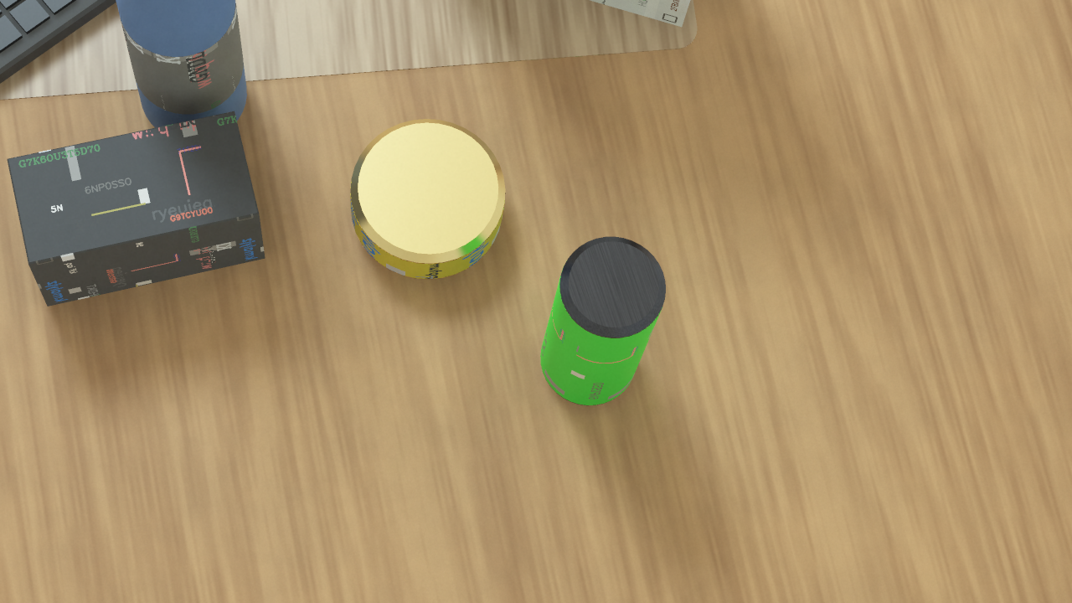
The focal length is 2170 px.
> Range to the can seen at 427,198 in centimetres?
Around 118.7 cm
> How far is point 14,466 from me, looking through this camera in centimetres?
Around 115.9 cm
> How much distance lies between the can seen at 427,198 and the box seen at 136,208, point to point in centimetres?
Around 15.8 cm
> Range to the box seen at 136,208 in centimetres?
Around 113.4 cm
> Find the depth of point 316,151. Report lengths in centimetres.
Around 122.8 cm
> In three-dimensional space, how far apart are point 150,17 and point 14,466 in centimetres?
Around 25.7 cm
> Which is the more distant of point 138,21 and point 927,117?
Point 927,117
